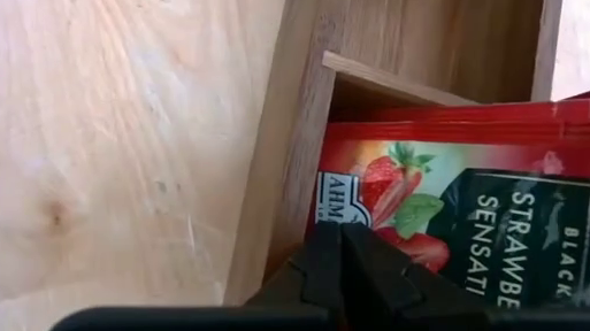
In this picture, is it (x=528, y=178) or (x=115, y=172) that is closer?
(x=528, y=178)

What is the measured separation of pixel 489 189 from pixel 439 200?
0.01 metres

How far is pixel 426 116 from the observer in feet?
0.33

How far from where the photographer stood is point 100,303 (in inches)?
4.55

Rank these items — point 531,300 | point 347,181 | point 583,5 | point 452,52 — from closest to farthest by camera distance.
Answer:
point 531,300, point 347,181, point 452,52, point 583,5

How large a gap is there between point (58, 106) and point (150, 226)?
0.151 feet

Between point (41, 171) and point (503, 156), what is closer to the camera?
point (503, 156)

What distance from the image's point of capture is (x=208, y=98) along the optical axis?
127mm

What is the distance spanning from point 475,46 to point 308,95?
3.64 inches

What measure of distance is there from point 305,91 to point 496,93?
0.08 meters

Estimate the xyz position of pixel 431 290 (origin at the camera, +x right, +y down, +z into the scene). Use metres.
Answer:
(0.023, 0.021, 0.063)

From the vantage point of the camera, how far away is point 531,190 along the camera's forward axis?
0.274ft

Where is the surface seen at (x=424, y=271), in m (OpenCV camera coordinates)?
(0.025, 0.020, 0.070)

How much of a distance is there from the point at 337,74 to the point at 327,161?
0.081ft

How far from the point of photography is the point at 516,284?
0.08 meters

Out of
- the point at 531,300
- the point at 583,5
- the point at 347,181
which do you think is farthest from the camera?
the point at 583,5

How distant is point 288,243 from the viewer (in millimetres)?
91

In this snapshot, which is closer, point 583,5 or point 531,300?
point 531,300

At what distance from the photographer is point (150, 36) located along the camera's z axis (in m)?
0.12

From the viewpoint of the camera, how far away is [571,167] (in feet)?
0.26

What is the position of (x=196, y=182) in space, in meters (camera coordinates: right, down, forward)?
(-0.033, 0.006, 0.125)

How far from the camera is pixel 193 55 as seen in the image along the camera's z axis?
126 mm

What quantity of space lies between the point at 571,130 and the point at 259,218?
7.9 centimetres
